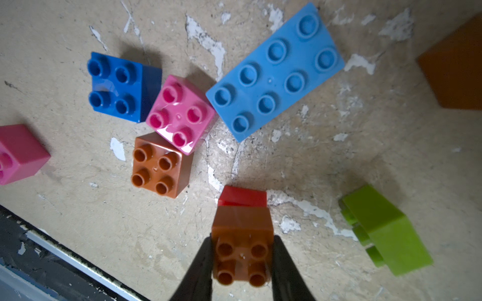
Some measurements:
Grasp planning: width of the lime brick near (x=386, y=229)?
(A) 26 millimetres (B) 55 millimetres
A
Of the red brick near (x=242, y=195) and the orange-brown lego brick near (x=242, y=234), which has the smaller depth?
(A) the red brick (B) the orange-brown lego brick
B
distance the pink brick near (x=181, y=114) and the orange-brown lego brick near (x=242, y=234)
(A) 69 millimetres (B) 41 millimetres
A
